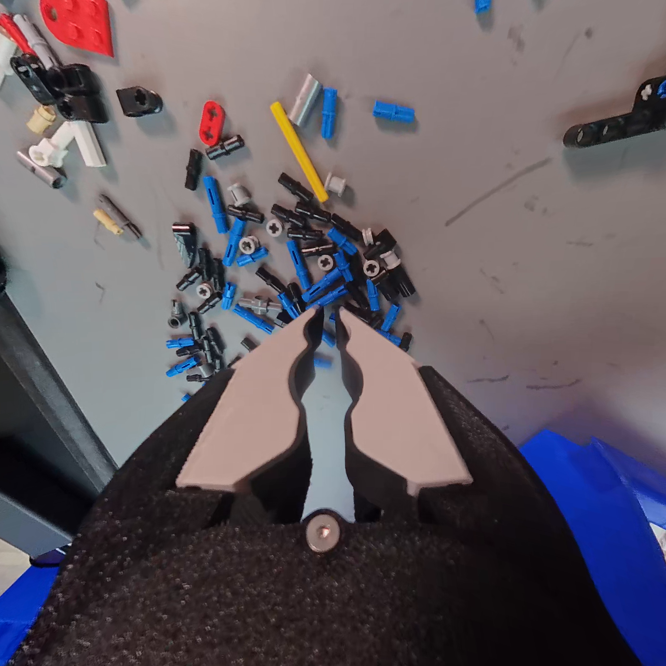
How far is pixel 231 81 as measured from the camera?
12.2 cm

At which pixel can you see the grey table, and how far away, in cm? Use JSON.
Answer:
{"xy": [480, 255], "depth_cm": 14.0}

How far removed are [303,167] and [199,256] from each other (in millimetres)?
66

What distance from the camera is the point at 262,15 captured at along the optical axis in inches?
4.41

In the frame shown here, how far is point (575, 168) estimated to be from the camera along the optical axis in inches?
4.76

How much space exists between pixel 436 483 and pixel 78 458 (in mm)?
297

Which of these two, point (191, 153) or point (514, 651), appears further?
point (191, 153)

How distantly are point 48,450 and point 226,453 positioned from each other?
10.73 inches

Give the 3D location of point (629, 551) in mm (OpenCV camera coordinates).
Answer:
(112, 83, 109)

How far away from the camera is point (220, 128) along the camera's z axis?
126 mm

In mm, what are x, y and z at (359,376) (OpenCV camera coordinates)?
(9, 15, 97)

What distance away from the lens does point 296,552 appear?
0.05m

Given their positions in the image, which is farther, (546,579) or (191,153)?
(191,153)

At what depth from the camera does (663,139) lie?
0.373 feet

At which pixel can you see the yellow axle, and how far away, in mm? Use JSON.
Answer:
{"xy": [298, 150], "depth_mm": 125}

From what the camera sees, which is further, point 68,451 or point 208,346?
point 68,451

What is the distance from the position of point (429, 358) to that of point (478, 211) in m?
0.08

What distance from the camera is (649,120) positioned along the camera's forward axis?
10.2 centimetres

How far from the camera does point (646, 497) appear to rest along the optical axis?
0.13 metres
